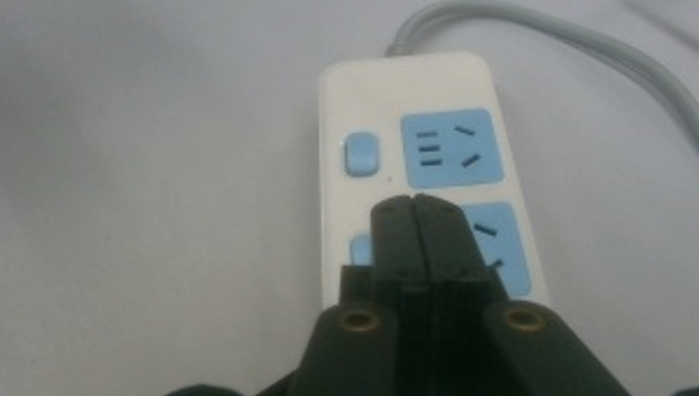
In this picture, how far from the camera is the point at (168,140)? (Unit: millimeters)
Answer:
Approximately 237 millimeters.
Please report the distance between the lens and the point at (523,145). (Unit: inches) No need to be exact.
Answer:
9 inches or so.
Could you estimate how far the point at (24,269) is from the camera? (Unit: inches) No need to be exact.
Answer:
Estimated at 8 inches.
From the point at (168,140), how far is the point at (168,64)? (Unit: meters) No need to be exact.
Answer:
Just about 0.05 meters.
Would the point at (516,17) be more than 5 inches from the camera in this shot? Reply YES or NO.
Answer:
YES.
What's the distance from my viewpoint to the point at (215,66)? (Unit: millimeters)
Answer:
The depth is 259 millimeters.
